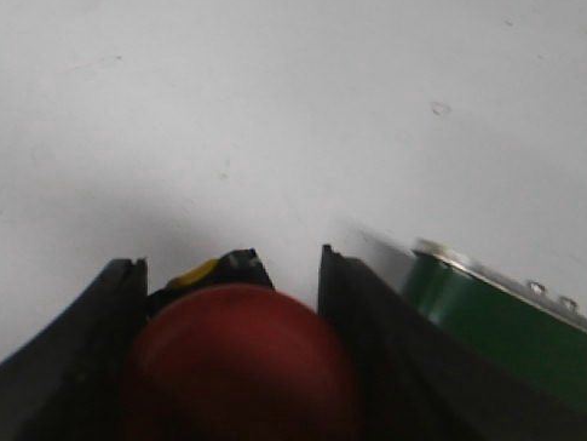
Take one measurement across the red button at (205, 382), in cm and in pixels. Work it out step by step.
Physical size ≈ 3.8 cm
Edges: (122, 382), (354, 382)
Size in pixels = 354 - 122 = 232 px
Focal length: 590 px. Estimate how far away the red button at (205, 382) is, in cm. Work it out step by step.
Distance = focal length * physical size / size in pixels = 590 * 3.8 / 232 = 9.7 cm
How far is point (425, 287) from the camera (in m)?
0.204
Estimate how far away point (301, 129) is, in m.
0.273
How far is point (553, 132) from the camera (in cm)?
29.2
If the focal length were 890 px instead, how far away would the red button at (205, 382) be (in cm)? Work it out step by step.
Distance = focal length * physical size / size in pixels = 890 * 3.8 / 232 = 14.6 cm
